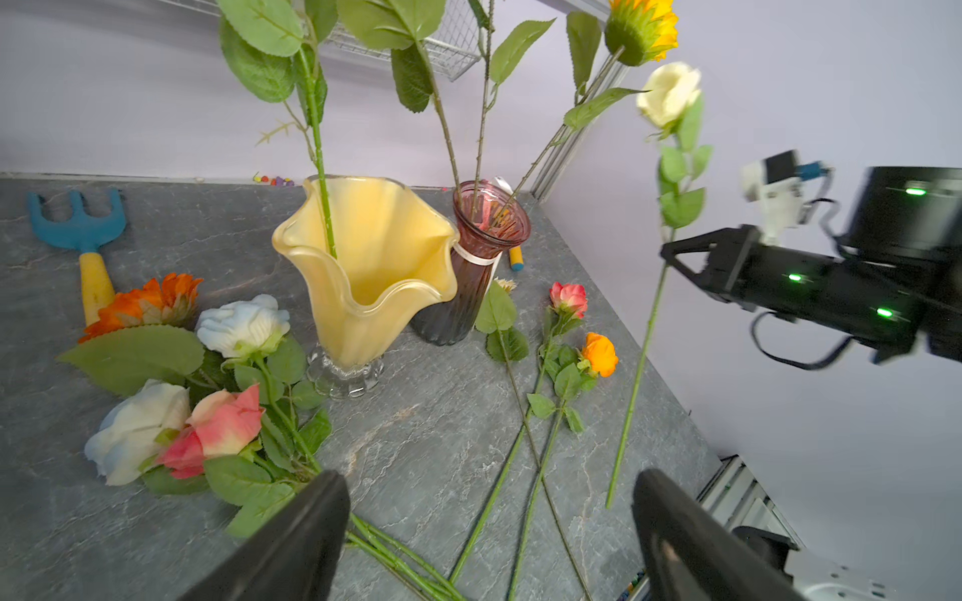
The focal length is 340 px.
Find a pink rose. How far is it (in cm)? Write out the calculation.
Position in the image: (222, 428)
Opposite edges: (194, 407), (234, 454)
Size in the image = sqrt((234 - 194)**2 + (454 - 407)**2) = 62 px
Physical size ~ 5.2 cm
Distance from the camera = focal length * physical size / size in the image = 340 * 5.2 / 62 = 28.5 cm
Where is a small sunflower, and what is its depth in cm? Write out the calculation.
Position in the image: (639, 32)
Opposite edges: (605, 33), (677, 33)
Size in the image = 677 - 605 = 72 px
Physical size ~ 7.2 cm
Distance from the camera = focal length * physical size / size in the image = 340 * 7.2 / 72 = 34.0 cm
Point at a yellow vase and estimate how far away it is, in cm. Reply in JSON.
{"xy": [379, 303], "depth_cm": 23.7}
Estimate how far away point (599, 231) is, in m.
0.788
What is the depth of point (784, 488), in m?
0.591
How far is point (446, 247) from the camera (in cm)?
29.5
